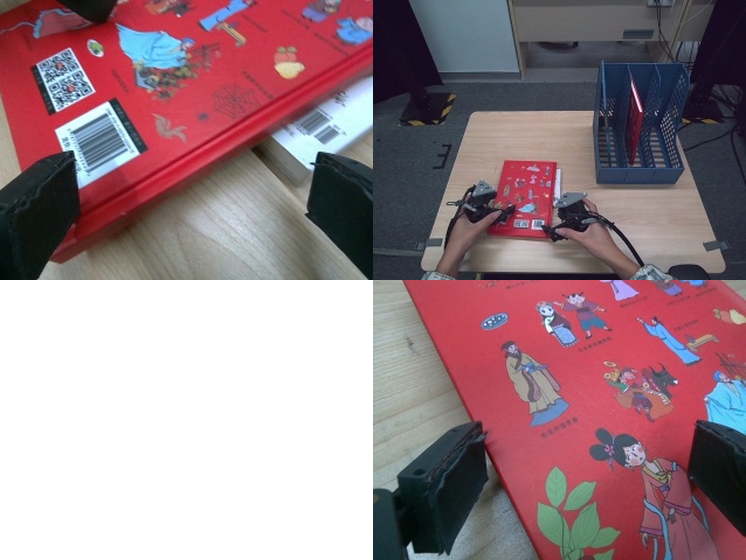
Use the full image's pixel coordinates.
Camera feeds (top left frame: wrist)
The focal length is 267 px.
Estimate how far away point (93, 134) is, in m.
0.115
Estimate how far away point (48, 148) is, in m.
0.103
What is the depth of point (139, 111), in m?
0.118
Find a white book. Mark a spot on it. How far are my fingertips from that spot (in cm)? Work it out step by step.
Where the fingertips would meet: at (191, 161), depth ≈ 11.2 cm
White book: at (353, 103), depth ≈ 11.7 cm
Forward = object depth - fingertip depth = 11.7 - 11.2 = 0.5 cm
Right of the fingertips ≈ 7.3 cm
Down from the fingertips ≈ -2.6 cm
Distance = √(forward² + right² + down²) = √(0.5² + 7.3² + (-2.6)²) = 7.8 cm
